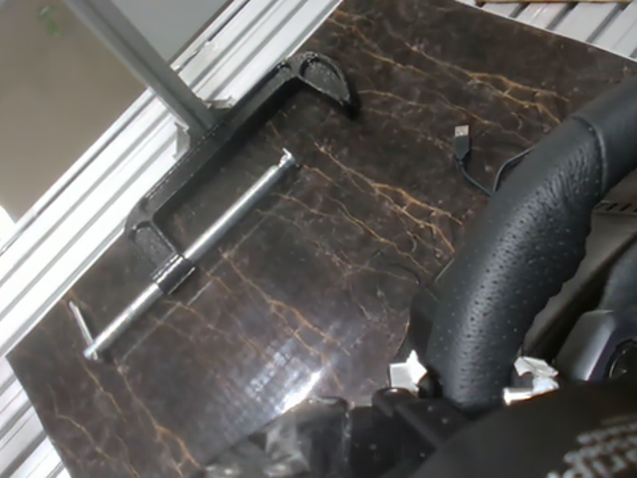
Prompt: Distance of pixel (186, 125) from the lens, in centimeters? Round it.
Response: Roughly 68cm.

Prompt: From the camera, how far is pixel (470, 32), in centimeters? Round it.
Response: Estimated at 61cm.

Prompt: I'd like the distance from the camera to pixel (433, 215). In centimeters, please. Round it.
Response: That's 52cm.

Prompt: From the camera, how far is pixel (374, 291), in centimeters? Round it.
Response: The camera is 51cm from pixel (374, 291).

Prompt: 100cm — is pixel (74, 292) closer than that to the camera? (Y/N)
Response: Y.

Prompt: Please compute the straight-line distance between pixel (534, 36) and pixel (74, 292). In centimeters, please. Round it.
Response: Somewhere around 55cm.

